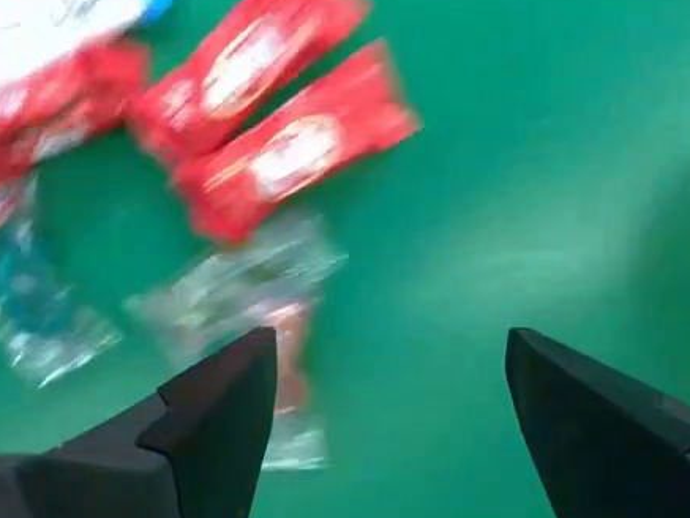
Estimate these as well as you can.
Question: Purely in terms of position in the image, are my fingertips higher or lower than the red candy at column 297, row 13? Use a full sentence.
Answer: The fingertips are lower in the image.

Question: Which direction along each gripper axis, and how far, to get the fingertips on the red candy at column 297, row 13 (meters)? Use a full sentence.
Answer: Using the gripper's own axes, the move from the fingertips to the red candy at column 297, row 13 is 0.030 m to the left, 0.078 m up and 0.104 m forward.

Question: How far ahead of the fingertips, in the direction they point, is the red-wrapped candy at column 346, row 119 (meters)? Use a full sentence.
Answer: Ignoring sideways offset, the red-wrapped candy at column 346, row 119 is ahead of the fingertips along the tool axis by 0.099 m.

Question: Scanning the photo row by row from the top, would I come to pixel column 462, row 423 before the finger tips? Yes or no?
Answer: No.

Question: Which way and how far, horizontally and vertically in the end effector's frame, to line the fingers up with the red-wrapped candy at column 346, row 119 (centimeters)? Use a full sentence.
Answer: To line the gripper up with the red-wrapped candy at column 346, row 119 in its own frame, it should move 1.3 cm to the left and 4.1 cm up.

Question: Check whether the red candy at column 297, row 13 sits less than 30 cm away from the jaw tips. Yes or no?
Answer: Yes.

